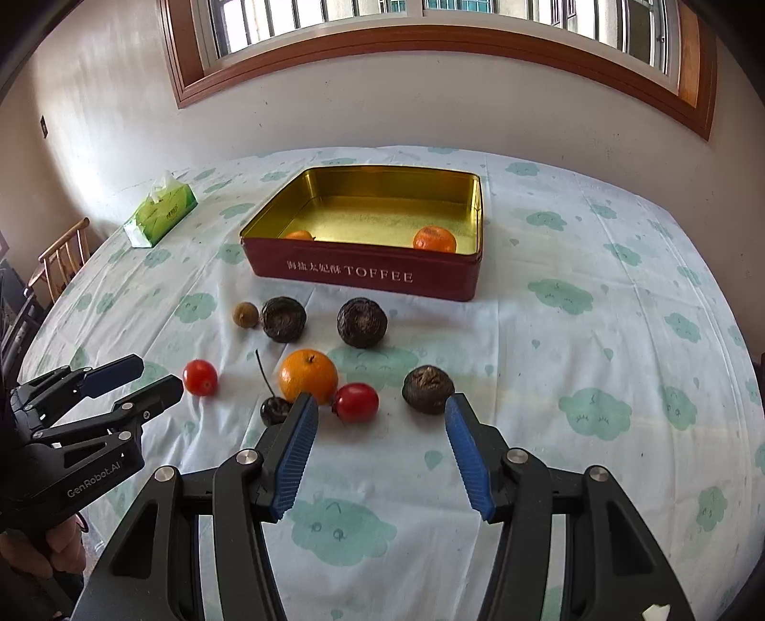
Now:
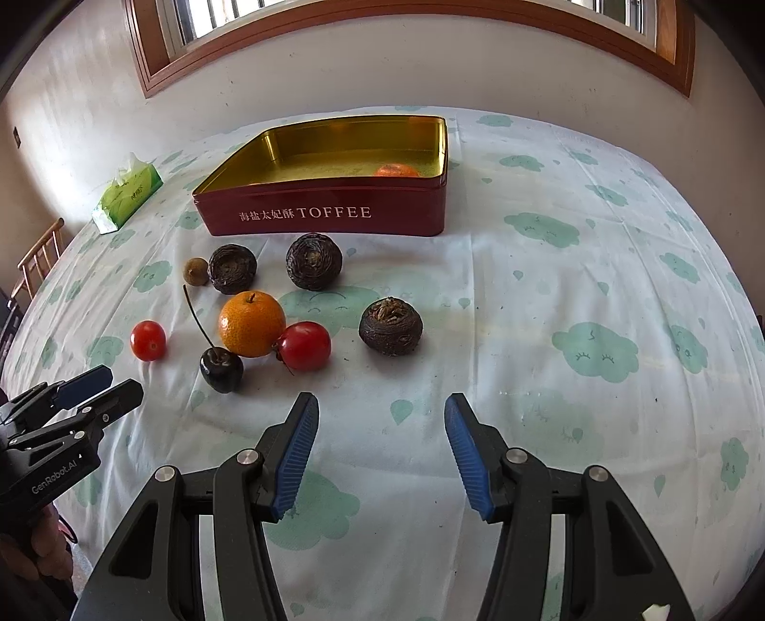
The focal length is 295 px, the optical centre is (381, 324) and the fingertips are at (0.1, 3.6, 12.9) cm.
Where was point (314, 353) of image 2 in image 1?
[364, 410]
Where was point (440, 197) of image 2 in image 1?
[475, 270]
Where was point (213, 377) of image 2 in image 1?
[272, 423]
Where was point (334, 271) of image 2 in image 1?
[380, 334]
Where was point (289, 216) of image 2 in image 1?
[336, 272]
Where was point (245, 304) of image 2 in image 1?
[307, 365]
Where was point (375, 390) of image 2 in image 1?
[412, 441]
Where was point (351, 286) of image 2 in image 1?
[393, 347]
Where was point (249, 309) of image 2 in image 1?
[310, 370]
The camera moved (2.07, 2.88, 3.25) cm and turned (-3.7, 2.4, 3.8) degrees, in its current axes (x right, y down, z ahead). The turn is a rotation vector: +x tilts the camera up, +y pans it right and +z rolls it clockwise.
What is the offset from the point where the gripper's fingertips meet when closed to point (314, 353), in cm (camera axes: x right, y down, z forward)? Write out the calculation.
In image 1: (364, 410)
Lens distortion: small
Corrected for the turn = (364, 410) rotated by (3.7, -2.4, -3.8) degrees = (357, 391)
Disparity in x = 357 − 314 = 43 px
Pixels from centre = 357 − 381 = -24 px
Depth = (focal length × move right − pixels from centre × move ahead) ÷ disparity = (295 × 2.07 − (-24) × 3.25) ÷ 43 = (610.65 − (-78)) ÷ 43 = 688.65 ÷ 43 = 16.0 cm
Right of the camera ≈ -3.8 cm
Down from the camera ≈ 1.6 cm
From the fingertips = (right, down, depth) − fingertips = (-3.8, 1.6, 16.0) − (0.1, 3.6, 12.9) = (-3.9, -2.0, 3.1) cm
Between the fingers? no
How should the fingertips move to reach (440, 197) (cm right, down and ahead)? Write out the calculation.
In image 1: (475, 270)
Lens distortion: too large to triangulate
Estimated depth ≈ 19.5 cm
Right of the camera ≈ 4.2 cm
Down from the camera ≈ -9.2 cm
From the fingertips = (right, down, depth) − fingertips = (4.2, -9.2, 19.5) − (0.1, 3.6, 12.9) = (4.1, -12.8, 6.6) cm
Between the fingers? no
